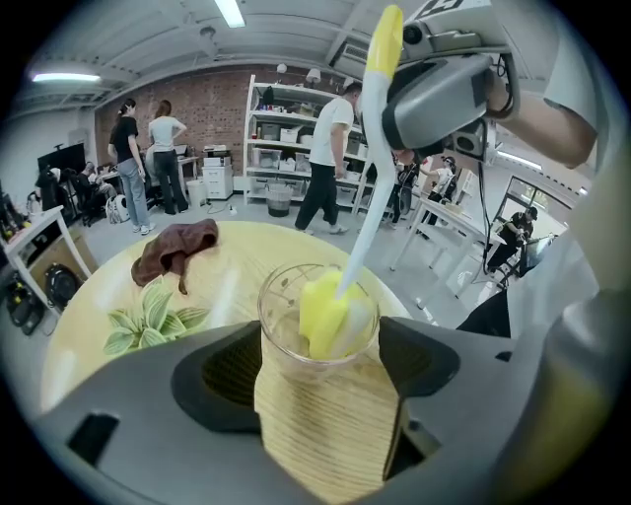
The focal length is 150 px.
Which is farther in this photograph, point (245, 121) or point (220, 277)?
point (245, 121)

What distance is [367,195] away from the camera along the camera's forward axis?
8.651 feet

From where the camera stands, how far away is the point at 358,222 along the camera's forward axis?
2440 millimetres

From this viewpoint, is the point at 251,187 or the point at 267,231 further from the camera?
the point at 251,187

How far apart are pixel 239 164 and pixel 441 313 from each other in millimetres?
3632

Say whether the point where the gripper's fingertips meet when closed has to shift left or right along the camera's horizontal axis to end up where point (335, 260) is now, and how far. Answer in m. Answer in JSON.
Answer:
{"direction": "right", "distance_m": 0.031}

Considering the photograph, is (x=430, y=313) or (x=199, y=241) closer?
(x=199, y=241)

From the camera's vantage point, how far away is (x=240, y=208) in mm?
2142

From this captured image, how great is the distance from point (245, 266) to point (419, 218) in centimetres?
142.1

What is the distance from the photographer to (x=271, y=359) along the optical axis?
0.434ft

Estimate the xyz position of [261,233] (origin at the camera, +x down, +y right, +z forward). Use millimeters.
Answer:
(-38, -122, 323)

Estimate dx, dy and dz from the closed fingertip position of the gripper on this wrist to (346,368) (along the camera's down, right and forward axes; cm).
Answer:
(7.6, 2.5, 2.6)

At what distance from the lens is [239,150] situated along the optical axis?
2.244 metres

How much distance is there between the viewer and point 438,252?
5.131 feet

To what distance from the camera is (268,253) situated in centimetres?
27.1

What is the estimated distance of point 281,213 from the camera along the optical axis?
2052mm

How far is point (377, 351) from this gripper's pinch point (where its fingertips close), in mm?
107

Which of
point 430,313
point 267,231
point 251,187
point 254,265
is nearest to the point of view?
point 254,265

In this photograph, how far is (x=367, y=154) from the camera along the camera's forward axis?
2168mm

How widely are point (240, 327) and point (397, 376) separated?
11.3cm

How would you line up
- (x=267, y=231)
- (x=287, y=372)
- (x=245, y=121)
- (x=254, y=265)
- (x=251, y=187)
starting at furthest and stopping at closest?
1. (x=251, y=187)
2. (x=245, y=121)
3. (x=267, y=231)
4. (x=254, y=265)
5. (x=287, y=372)

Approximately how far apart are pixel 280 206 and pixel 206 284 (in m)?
1.937

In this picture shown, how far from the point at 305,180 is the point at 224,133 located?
175.3 cm

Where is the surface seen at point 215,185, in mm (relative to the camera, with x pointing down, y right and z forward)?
(-1084, -1693, 2120)

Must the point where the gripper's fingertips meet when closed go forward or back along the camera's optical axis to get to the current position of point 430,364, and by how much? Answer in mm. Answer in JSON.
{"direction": "back", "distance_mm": 57}

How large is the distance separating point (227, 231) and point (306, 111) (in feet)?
7.878

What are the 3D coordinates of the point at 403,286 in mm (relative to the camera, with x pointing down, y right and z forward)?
(359, 862, 1320)
